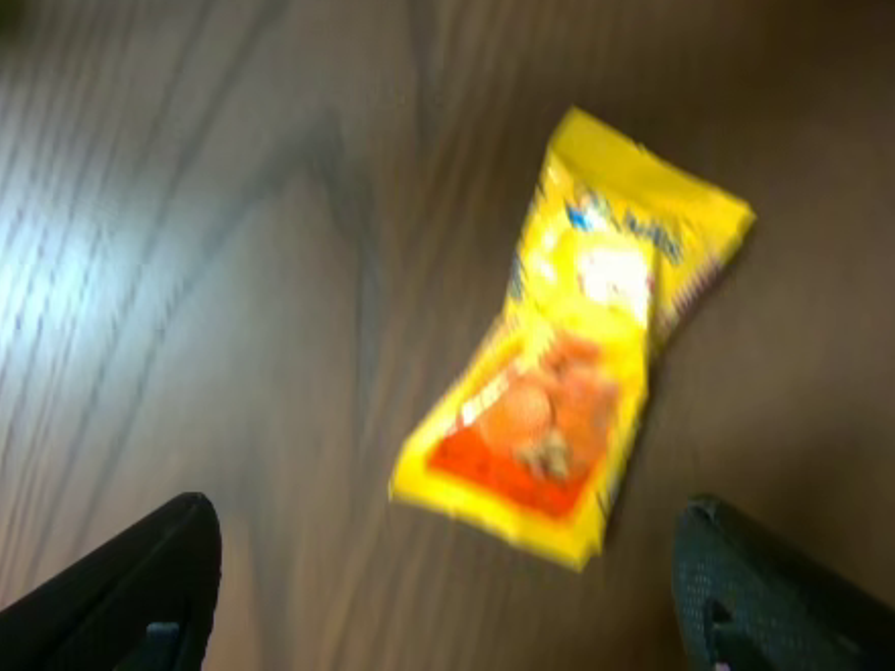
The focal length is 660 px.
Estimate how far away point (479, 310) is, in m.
0.216
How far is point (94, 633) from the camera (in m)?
0.063
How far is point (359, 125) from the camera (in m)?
0.219
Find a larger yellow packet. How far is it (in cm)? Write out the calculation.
Position in the image: (517, 448)
Endpoints: (486, 530), (658, 159)
Size in pixels = √((658 - 486)² + (530 - 159)²) = 409 px
Physical size ≈ 12.3 cm
Depth = focal length · physical size / size in pixels = 660 · 12.3 / 409 = 19.8 cm
